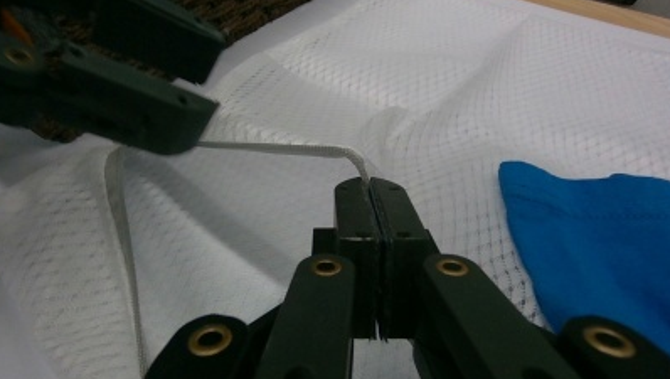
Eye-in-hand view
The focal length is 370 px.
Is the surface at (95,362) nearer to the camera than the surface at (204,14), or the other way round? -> The surface at (95,362)
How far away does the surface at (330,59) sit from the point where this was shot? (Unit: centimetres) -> 26.4 centimeters
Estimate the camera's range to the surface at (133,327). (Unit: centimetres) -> 14.4 centimeters
